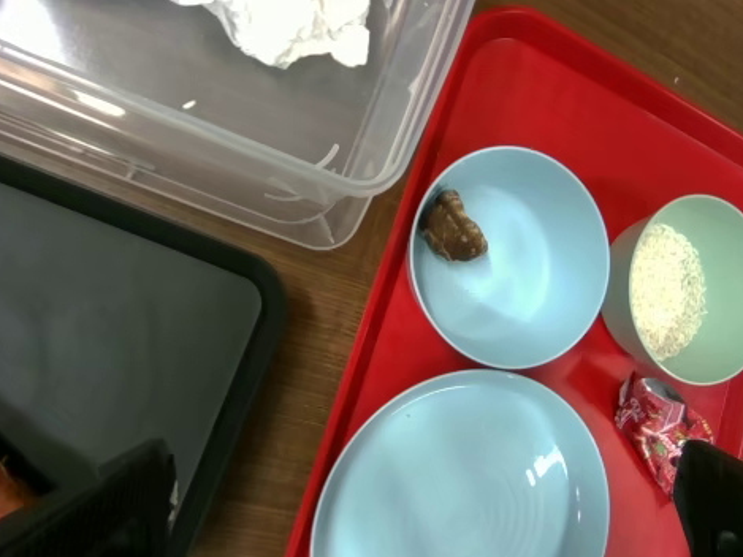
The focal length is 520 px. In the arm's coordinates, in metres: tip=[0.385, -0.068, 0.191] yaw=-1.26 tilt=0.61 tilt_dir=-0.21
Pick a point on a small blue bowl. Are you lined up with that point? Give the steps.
Small blue bowl: pixel (512, 301)
Where the gripper would land if it went straight down: (307, 366)
Offset right in the image ≈ 0.125 m
Offset up in the image ≈ 0.038 m
Image right, in the arm's axes = (cos(yaw), sin(yaw)) = (cos(-1.26), sin(-1.26)) = (0.306, -0.952)
Image up, in the arm's axes = (-sin(yaw), cos(yaw)) = (0.952, 0.306)
Move = offset right · image right + offset up · image up = 0.125 · (0.306, -0.952) + 0.038 · (0.952, 0.306) = (0.074, -0.107) m
New position = tip + move = (0.385, -0.068) + (0.074, -0.107) = (0.459, -0.175) m
Distance to move = √(0.074² + (-0.107)²) = 0.130 m
Lined up (within 0.02 m)? 0.130 ≥ 0.02, so no
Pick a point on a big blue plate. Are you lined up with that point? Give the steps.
Big blue plate: pixel (466, 486)
Where the gripper would land if it went straight down: (307, 366)
Offset right in the image ≈ 0.096 m
Offset up in the image ≈ -0.075 m
Image right, in the arm's axes = (cos(yaw), sin(yaw)) = (cos(-1.26), sin(-1.26)) = (0.306, -0.952)
Image up, in the arm's axes = (-sin(yaw), cos(yaw)) = (0.952, 0.306)
Move = offset right · image right + offset up · image up = 0.096 · (0.306, -0.952) + (-0.075) · (0.952, 0.306) = (-0.042, -0.114) m
New position = tip + move = (0.385, -0.068) + (-0.042, -0.114) = (0.343, -0.182) m
Distance to move = √((-0.042)² + (-0.114)²) = 0.121 m
Lined up (within 0.02 m)? 0.121 ≥ 0.02, so no
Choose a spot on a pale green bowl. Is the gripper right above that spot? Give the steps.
Pale green bowl: pixel (702, 217)
Where the gripper would land if it went straight down: (307, 366)
Offset right in the image ≈ 0.254 m
Offset up in the image ≈ 0.096 m
Image right, in the arm's axes = (cos(yaw), sin(yaw)) = (cos(-1.26), sin(-1.26)) = (0.306, -0.952)
Image up, in the arm's axes = (-sin(yaw), cos(yaw)) = (0.952, 0.306)
Move = offset right · image right + offset up · image up = 0.254 · (0.306, -0.952) + 0.096 · (0.952, 0.306) = (0.169, -0.212) m
New position = tip + move = (0.385, -0.068) + (0.169, -0.212) = (0.554, -0.280) m
Distance to move = √(0.169² + (-0.212)²) = 0.271 m
Lined up (within 0.02 m)? 0.271 ≥ 0.02, so no
